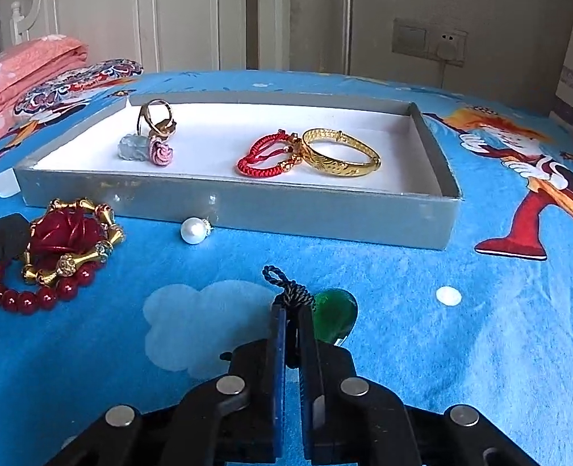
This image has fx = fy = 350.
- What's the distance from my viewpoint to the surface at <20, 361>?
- 4.5 in
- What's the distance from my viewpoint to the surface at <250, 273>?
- 6.5 in
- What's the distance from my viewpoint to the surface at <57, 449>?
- 3.5 in
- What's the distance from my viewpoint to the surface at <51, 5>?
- 40.1 in
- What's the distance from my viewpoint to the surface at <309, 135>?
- 10.1 in
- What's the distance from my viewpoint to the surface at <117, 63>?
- 30.5 in
